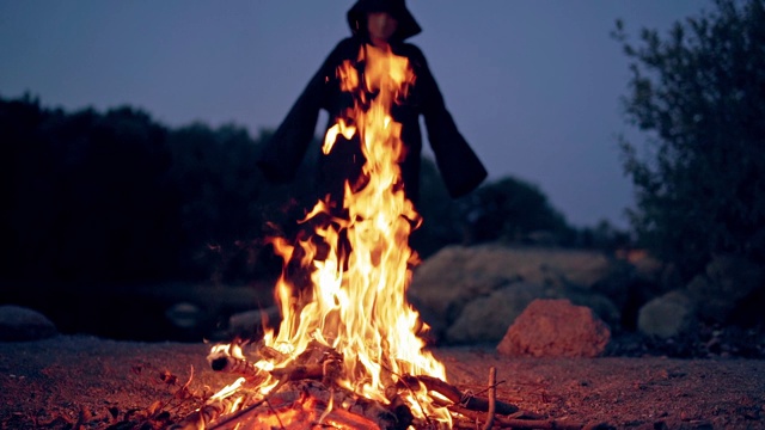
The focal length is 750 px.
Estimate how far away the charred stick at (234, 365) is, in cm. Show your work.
Opposite edges: (208, 359), (258, 371)
Actual size ≈ 26.7 cm
Size in pixels = √((258 - 208)² + (371 - 359)²) = 51 px
Depth = focal length × actual size / size in pixels = 750 × 26.7 / 51 = 392.6 cm
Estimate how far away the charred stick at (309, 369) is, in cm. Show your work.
Opposite edges: (270, 373), (340, 365)
Actual size ≈ 35.2 cm
Size in pixels = √((340 - 270)² + (373 - 365)²) = 70 px
Depth = focal length × actual size / size in pixels = 750 × 35.2 / 70 = 377.1 cm
